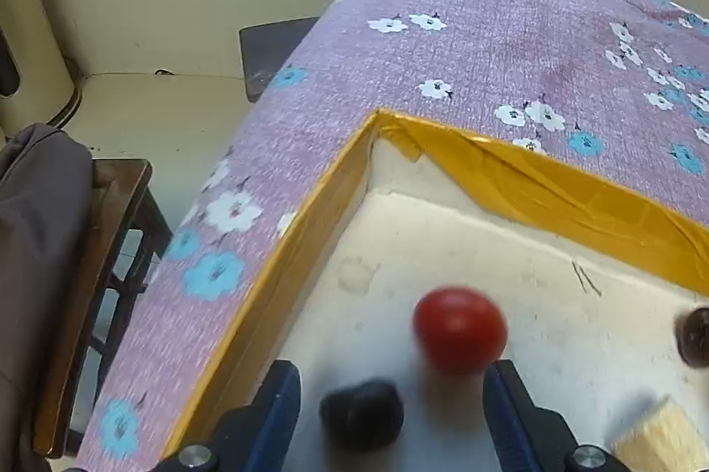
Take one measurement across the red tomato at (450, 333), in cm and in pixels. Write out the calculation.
Physical span ≈ 2.8 cm
Edge pixels: (422, 347), (499, 310)
Span in pixels = √((499 − 422)² + (347 − 310)²) = 85 px
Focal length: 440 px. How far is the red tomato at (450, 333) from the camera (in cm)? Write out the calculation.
Depth = focal length × physical span / span in pixels = 440 × 2.8 / 85 = 14.5 cm
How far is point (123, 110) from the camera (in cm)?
133.7
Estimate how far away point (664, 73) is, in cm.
30.7
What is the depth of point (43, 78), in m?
1.144
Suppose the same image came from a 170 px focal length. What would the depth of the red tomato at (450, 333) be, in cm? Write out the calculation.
Depth = focal length × physical span / span in pixels = 170 × 2.8 / 85 = 5.6 cm
